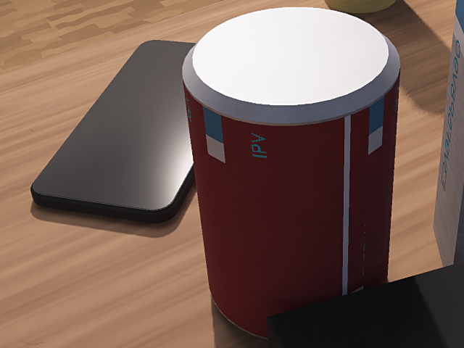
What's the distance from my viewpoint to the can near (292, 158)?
0.258m
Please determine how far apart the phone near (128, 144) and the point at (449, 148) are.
0.169m
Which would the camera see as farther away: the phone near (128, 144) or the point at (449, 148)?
The phone near (128, 144)
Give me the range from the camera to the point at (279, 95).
0.255m
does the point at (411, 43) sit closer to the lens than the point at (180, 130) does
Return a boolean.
False
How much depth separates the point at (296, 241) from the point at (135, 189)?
0.108m
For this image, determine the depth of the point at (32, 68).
0.504m
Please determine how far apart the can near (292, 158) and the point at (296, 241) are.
0.035m
